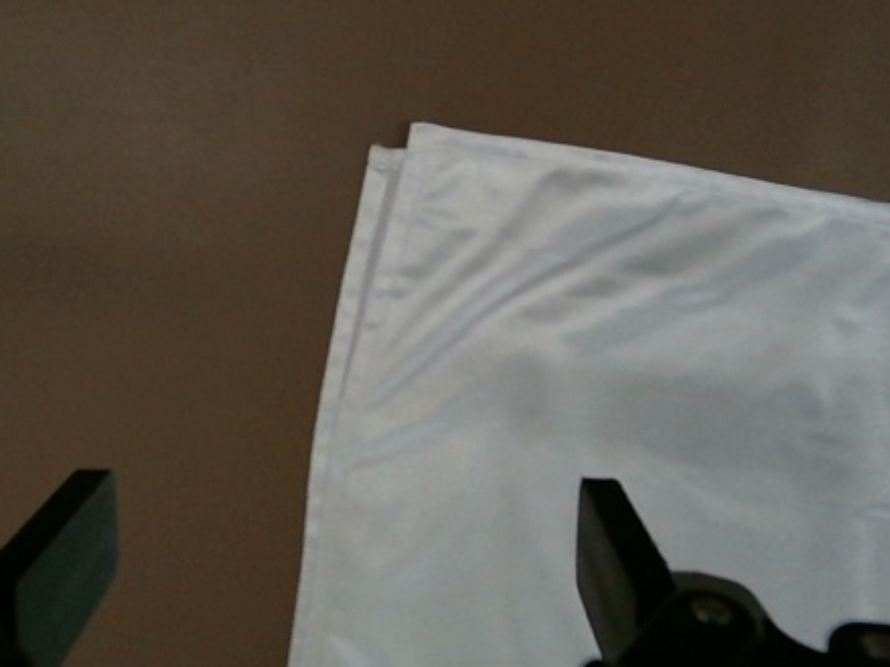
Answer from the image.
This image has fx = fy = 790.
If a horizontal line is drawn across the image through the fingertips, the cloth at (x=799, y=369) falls above it.
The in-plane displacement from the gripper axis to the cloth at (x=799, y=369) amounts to 21.0 cm to the right and 3.3 cm down.
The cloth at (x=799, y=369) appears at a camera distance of 38.9 cm.
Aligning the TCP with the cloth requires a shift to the right.
